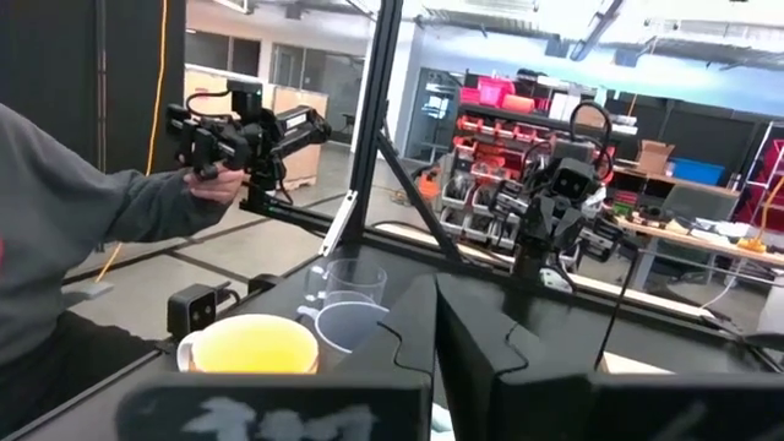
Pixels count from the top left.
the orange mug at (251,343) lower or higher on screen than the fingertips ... lower
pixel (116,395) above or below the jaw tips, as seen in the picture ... below
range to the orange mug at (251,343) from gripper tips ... 0.240m
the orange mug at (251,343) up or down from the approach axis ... down
